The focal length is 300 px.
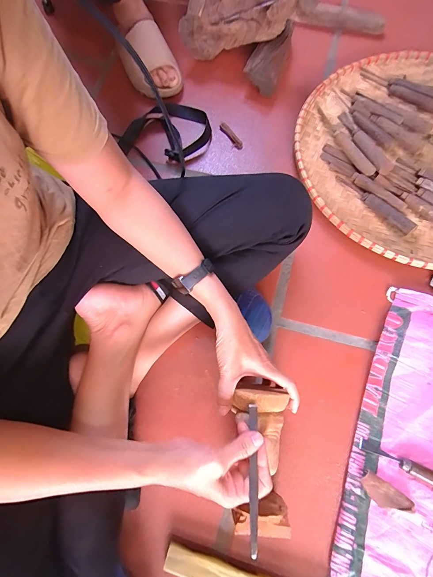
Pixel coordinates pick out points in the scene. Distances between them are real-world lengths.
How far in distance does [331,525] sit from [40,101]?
23.87 inches

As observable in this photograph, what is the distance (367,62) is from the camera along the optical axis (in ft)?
2.101

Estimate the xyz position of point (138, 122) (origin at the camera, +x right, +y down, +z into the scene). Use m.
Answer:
(-0.170, -0.364, 0.651)

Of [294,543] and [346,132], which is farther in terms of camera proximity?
[346,132]

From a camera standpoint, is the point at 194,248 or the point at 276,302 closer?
the point at 194,248

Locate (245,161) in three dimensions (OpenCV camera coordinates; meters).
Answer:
(0.059, -0.259, 0.607)

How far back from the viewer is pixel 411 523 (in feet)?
1.379

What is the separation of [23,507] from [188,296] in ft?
0.989

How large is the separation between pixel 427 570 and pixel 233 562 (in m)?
0.264

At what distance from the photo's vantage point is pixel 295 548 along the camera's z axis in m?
0.418

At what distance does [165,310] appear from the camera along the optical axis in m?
0.447

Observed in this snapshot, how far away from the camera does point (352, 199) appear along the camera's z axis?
1.878 feet

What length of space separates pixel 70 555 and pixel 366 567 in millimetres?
383

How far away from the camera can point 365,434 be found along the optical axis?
45.5 centimetres

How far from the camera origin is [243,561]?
1.350 ft

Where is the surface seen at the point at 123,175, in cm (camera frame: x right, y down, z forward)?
(-11.3, -13.8, 36.1)

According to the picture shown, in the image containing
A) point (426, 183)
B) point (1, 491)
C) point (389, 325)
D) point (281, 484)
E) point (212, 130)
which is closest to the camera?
point (1, 491)

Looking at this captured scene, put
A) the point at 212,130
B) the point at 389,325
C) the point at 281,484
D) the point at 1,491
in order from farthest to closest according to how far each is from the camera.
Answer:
the point at 212,130
the point at 389,325
the point at 281,484
the point at 1,491

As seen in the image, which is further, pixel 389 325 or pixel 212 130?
pixel 212 130

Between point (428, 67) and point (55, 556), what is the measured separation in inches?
41.01

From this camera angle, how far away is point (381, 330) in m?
0.500

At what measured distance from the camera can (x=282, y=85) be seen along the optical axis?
64.5cm

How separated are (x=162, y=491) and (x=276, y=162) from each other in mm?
611
